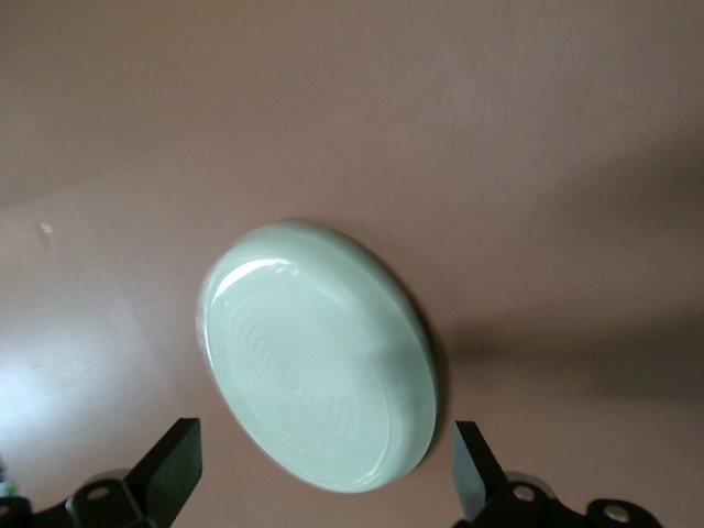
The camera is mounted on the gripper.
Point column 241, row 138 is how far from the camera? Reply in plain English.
The distance between the lens and point column 241, row 138 is 25.5 cm.
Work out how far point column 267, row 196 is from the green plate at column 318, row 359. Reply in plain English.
The distance separating point column 267, row 196 and the green plate at column 318, row 359 is roughly 10.2 cm.
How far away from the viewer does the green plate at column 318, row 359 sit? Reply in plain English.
From the viewpoint of this photo, the green plate at column 318, row 359 is 24.8 cm away.
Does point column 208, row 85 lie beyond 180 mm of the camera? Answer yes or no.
yes
